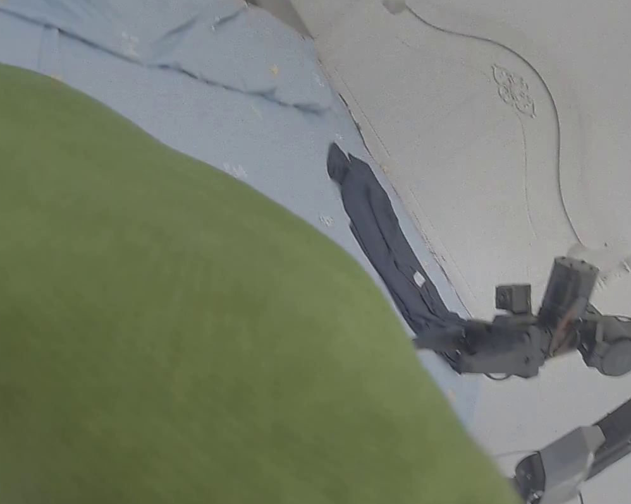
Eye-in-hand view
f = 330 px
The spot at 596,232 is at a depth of 31.3 inches.
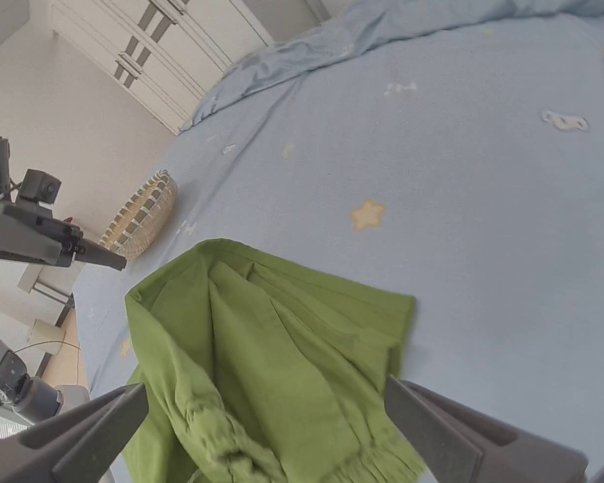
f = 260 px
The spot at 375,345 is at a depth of 6.2 inches.
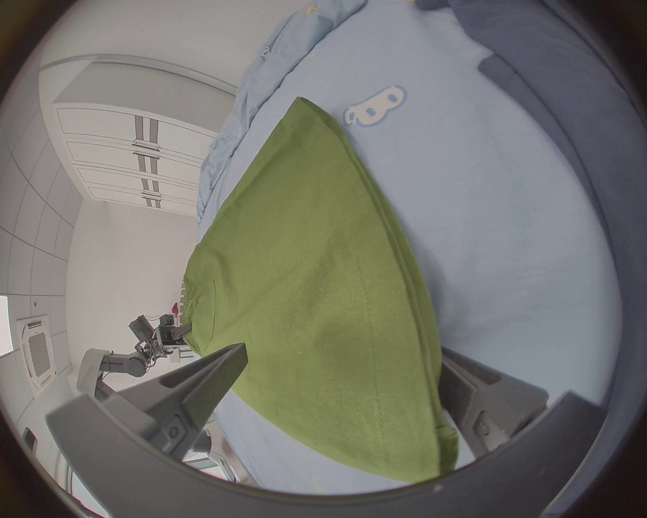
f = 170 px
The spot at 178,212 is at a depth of 75.5 inches.
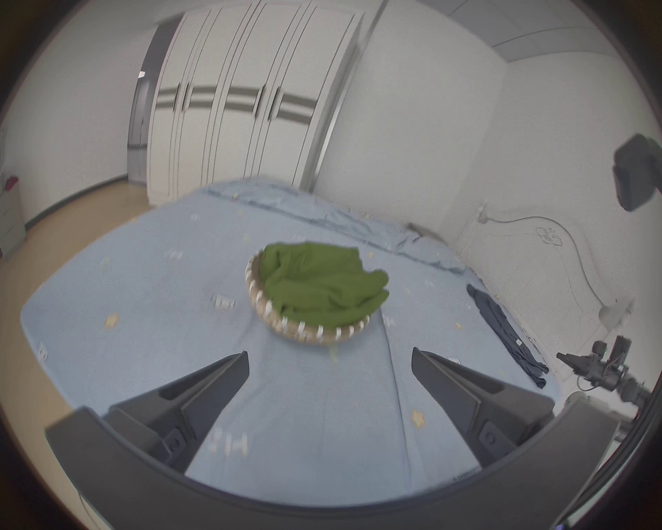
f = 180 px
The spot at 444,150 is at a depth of 58.1 inches.
